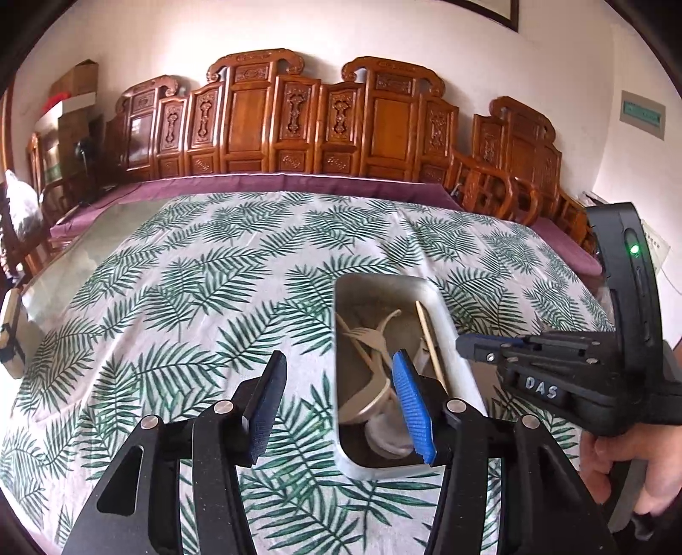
For the surface at (307, 369) versus the surface at (458, 378), the deeper object is the surface at (307, 369).
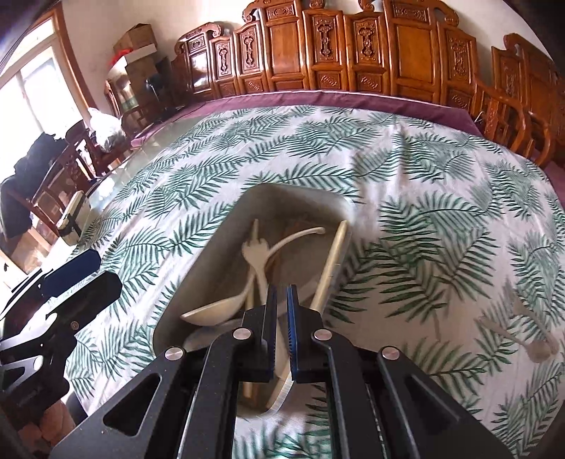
For the surface at (251, 320) versus the surface at (146, 302), the deeper object is the surface at (146, 302).
